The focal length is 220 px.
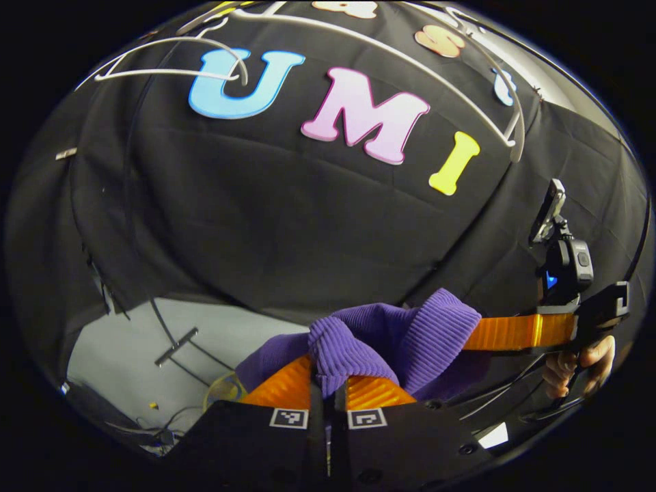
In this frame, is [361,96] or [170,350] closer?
[361,96]

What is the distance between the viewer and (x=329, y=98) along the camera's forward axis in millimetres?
472

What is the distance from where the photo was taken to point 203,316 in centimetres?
80.5

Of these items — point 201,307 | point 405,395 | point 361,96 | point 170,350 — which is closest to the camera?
point 405,395

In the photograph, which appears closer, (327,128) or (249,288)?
(327,128)

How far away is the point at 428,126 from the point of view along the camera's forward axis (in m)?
0.571

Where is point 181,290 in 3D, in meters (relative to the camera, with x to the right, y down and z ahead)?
(-0.654, 0.219, 0.800)

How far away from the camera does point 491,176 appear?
0.687m

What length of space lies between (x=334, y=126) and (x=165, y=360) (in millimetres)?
1105

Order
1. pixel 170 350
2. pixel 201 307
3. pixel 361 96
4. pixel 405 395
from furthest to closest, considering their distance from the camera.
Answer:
pixel 201 307, pixel 170 350, pixel 361 96, pixel 405 395

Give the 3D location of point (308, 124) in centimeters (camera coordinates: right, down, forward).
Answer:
(-5.3, -38.1, 51.4)

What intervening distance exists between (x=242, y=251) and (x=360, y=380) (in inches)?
27.62

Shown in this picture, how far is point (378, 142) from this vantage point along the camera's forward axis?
22.87 inches

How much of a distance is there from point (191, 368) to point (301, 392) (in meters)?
0.837

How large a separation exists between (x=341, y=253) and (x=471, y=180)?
62.2 centimetres

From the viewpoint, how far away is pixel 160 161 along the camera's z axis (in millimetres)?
499

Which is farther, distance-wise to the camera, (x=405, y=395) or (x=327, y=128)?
(x=327, y=128)

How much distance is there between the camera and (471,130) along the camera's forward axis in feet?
1.825

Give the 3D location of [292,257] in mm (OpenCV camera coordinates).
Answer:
(-124, 45, 758)

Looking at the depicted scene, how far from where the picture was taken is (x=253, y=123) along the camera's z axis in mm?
485

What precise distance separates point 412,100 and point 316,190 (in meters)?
0.468

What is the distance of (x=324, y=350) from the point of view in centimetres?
10.3

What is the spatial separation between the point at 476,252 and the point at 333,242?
675 mm
